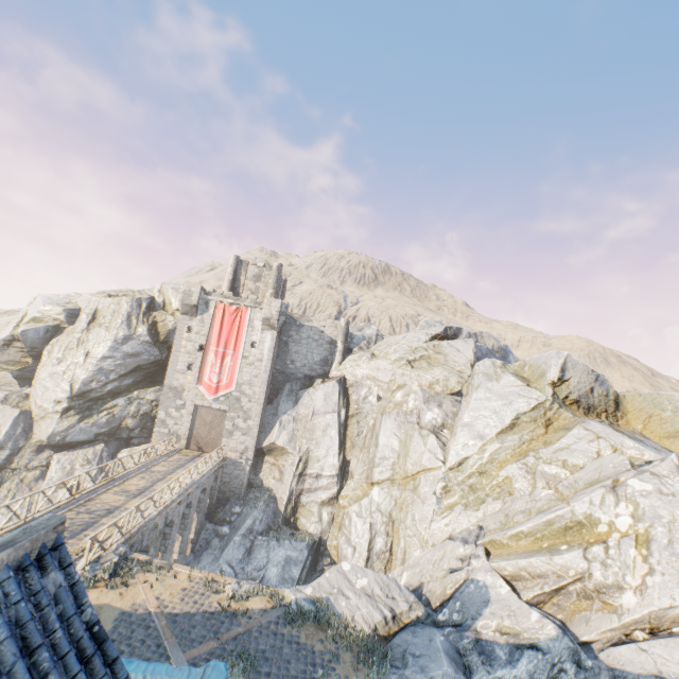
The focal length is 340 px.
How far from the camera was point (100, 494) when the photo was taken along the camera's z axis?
60.2 feet

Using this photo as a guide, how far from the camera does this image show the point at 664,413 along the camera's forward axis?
1998 cm

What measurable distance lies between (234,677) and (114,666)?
8.36m

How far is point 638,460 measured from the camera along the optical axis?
1616cm

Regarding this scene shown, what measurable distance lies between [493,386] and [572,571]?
40.9ft

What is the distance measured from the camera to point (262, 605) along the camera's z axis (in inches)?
475

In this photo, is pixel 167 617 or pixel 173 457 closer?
pixel 167 617

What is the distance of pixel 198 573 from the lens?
13.2 m

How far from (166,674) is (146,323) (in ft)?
105

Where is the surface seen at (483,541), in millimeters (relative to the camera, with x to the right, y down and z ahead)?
(6203, 8720, 14648)

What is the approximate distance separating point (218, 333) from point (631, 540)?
29.6 m

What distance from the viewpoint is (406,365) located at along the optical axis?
30.5 meters

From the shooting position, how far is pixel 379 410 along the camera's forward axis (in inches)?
1148

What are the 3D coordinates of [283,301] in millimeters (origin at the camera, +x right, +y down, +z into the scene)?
(-5265, -3560, 32094)

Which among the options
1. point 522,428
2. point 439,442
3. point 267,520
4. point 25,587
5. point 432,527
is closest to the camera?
point 25,587

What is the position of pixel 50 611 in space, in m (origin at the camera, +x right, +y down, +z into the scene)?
(-2.40, 2.26, 2.82)

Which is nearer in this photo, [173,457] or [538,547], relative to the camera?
[538,547]

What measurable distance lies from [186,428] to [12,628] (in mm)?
30453

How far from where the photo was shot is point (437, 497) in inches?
782

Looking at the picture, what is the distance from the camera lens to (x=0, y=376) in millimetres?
33844

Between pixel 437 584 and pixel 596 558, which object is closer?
pixel 596 558

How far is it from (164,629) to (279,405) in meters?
22.5

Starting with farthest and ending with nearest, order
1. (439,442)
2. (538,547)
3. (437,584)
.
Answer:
(439,442), (437,584), (538,547)
